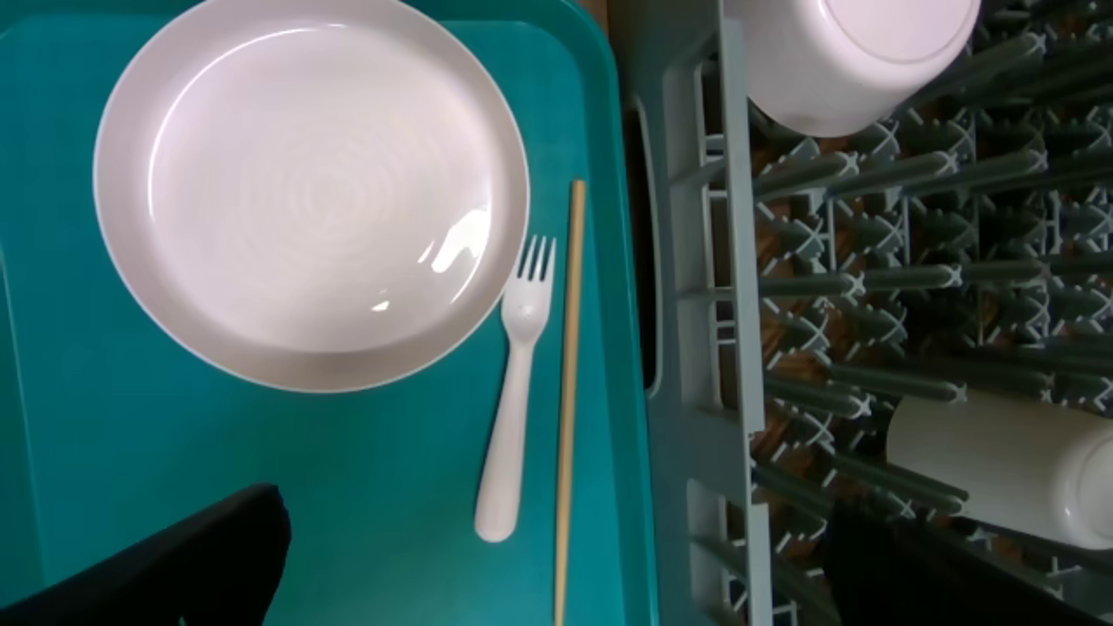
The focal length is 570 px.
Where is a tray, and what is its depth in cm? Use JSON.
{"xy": [106, 472], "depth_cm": 25.7}
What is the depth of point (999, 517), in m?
0.264
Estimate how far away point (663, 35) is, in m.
0.258
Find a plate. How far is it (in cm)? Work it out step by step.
Pixel: (313, 183)
Edge pixels: (94, 196), (527, 196)
Apparent size = 527 − 94 = 433 px
Physical size ≈ 18.6 cm
Depth = focal length × physical size ÷ apparent size = 570 × 18.6 ÷ 433 = 24.5 cm
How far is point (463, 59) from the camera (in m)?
0.272
